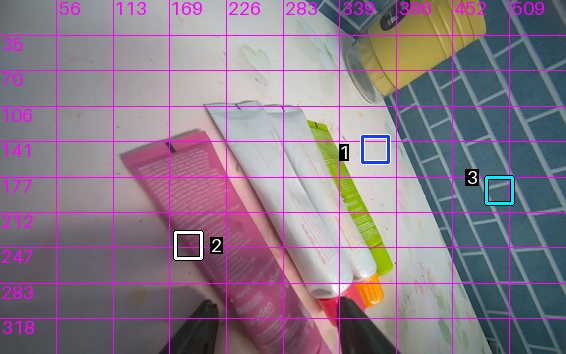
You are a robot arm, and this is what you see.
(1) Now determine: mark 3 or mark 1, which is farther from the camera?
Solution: Mark 3
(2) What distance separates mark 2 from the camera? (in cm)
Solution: 9.7 cm
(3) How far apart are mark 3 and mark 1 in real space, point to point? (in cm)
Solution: 30.6 cm
